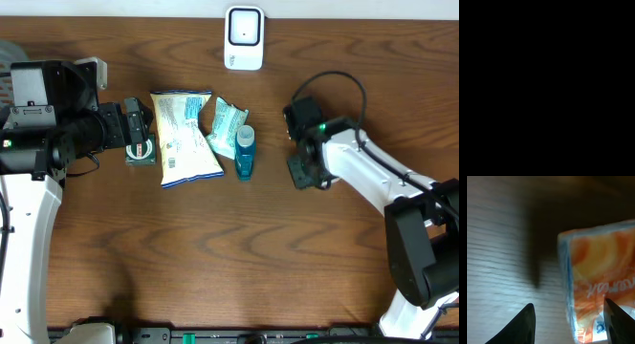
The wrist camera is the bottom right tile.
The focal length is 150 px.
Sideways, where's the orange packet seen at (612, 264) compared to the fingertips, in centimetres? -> Right: 3.0 cm
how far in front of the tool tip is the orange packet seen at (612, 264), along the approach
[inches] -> 0.5 in
